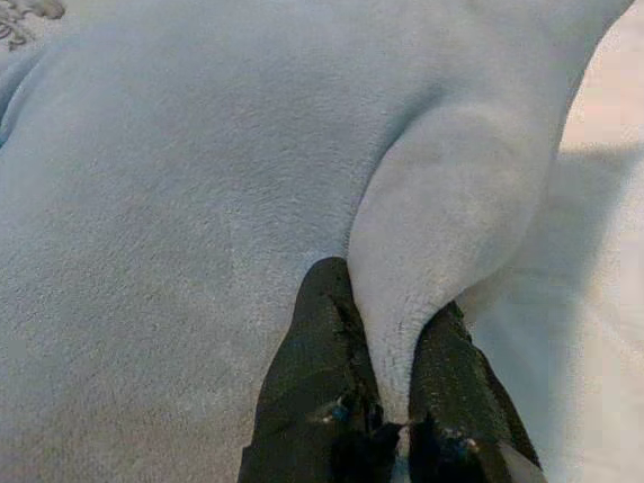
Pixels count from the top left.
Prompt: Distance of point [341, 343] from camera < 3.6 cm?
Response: No

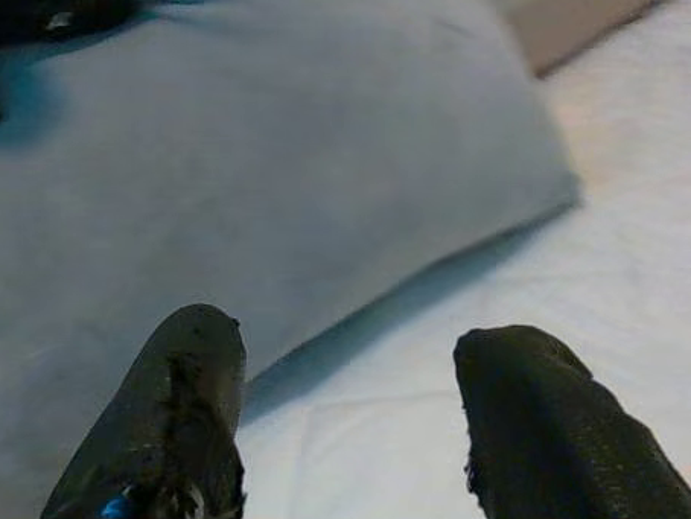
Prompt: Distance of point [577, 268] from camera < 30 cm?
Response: No

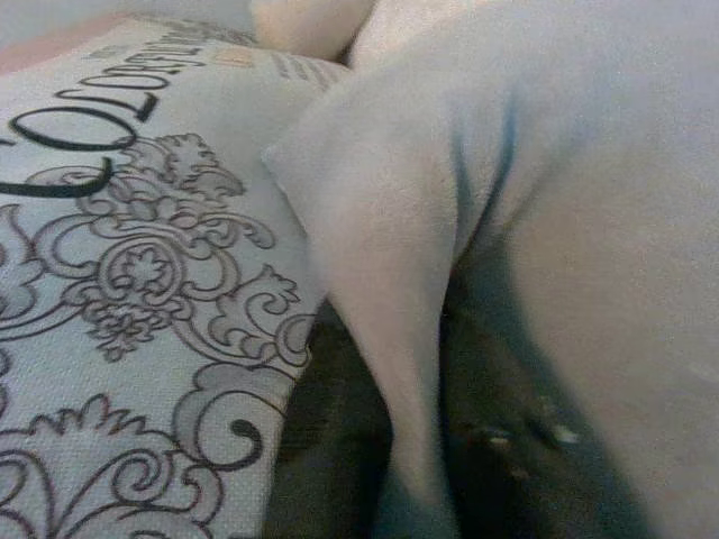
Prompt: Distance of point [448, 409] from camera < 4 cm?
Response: No

